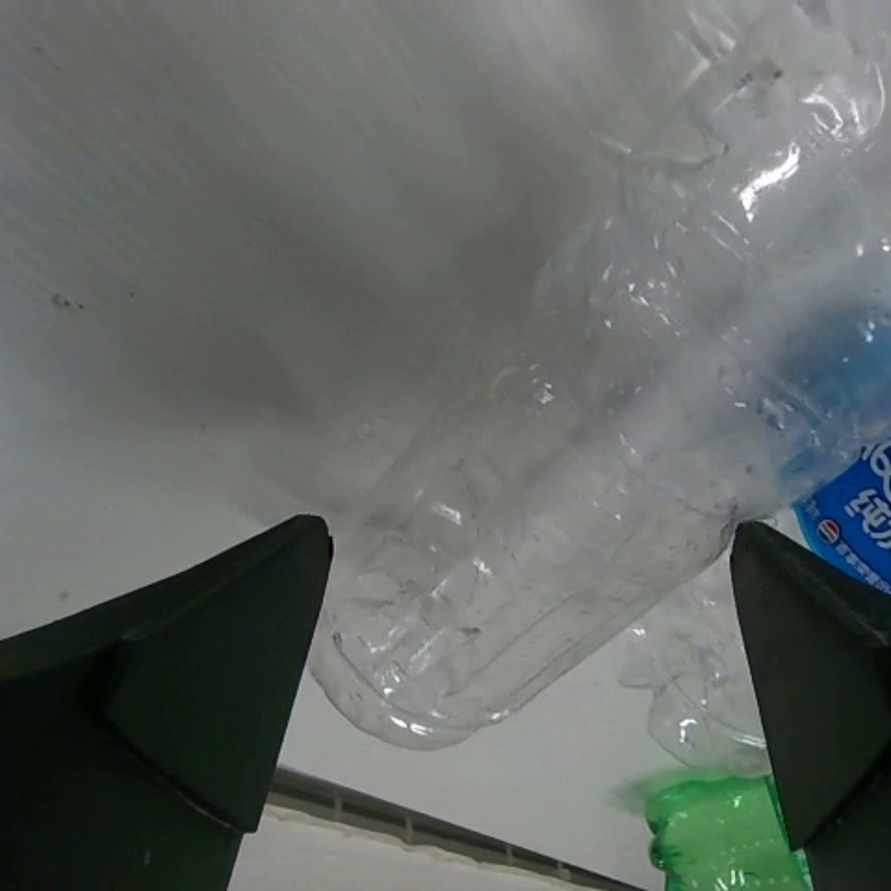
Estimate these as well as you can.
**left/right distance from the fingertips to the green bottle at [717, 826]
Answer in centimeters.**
Maybe 8.8 centimeters right.

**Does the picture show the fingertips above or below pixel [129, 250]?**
In the picture, the fingertips are below pixel [129, 250].

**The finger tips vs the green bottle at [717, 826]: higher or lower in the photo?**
The finger tips are higher in the photo.

